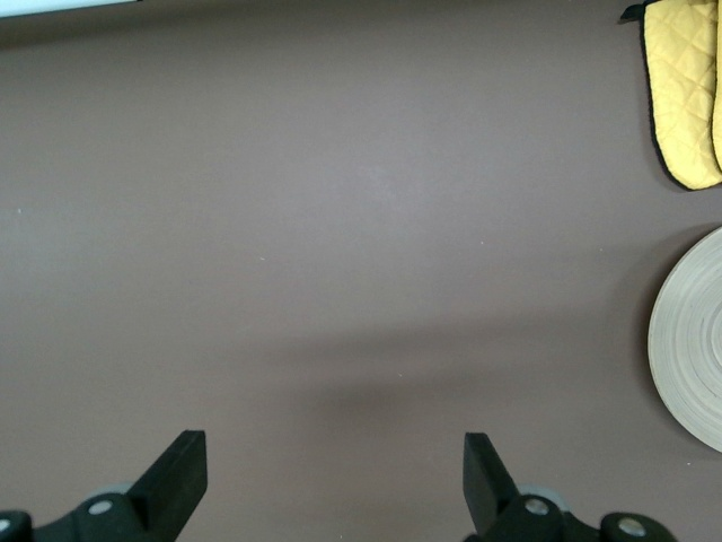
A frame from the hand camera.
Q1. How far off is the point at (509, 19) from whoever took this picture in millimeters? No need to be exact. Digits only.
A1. 523

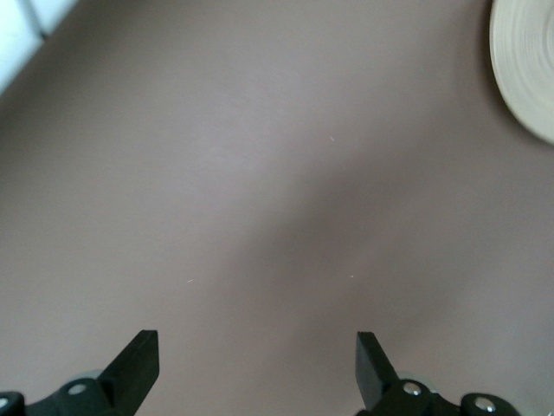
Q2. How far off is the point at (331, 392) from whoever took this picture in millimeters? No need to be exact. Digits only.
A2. 508

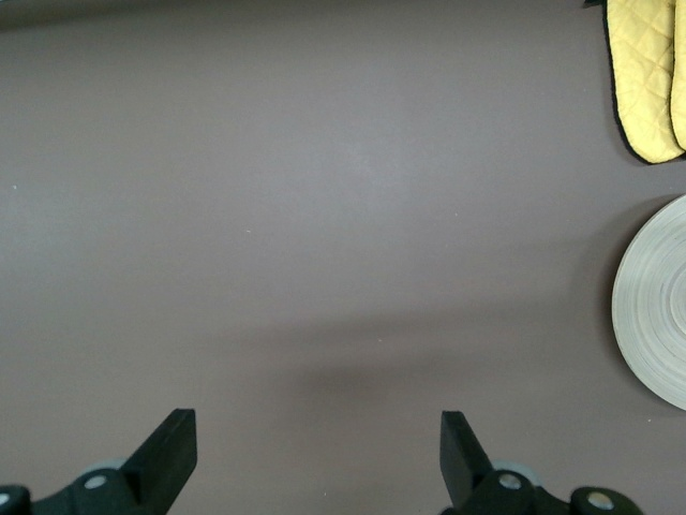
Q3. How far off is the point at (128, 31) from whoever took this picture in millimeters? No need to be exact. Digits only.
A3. 552

